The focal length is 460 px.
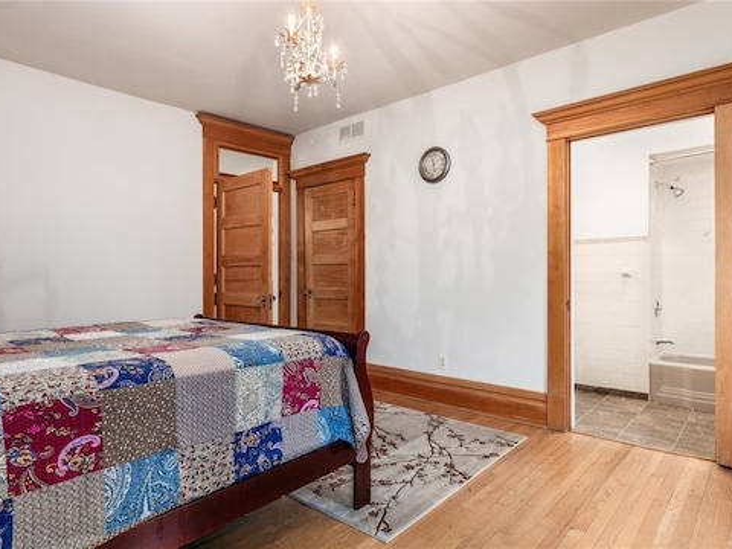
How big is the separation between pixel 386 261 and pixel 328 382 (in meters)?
2.46

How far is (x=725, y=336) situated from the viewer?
273 centimetres

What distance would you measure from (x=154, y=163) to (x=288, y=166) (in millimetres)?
1575

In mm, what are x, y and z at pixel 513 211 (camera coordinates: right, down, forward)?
(1099, -480, 3580)

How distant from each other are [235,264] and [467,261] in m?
2.15

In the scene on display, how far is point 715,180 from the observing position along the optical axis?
9.15 ft

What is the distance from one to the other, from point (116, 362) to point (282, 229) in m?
3.81

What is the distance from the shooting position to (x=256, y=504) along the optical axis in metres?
1.64

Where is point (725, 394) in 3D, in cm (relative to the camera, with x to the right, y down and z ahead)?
(198, 66, 274)

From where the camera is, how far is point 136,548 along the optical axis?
4.22 ft

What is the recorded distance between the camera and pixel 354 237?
4.58 meters

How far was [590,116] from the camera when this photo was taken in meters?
3.25

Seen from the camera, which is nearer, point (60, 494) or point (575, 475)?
point (60, 494)

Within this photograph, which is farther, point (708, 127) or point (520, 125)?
point (708, 127)

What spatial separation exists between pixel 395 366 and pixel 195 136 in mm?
2903

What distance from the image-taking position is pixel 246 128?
15.2ft

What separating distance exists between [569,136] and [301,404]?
8.84 feet

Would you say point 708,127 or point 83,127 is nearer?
point 83,127

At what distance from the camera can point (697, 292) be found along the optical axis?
4558 mm

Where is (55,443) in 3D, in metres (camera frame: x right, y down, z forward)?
(-0.83, 0.45, 1.14)

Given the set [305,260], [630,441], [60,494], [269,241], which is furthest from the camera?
[305,260]

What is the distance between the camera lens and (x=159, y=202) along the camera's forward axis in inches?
157

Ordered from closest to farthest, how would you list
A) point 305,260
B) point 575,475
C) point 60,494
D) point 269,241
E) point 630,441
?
point 60,494, point 575,475, point 630,441, point 269,241, point 305,260
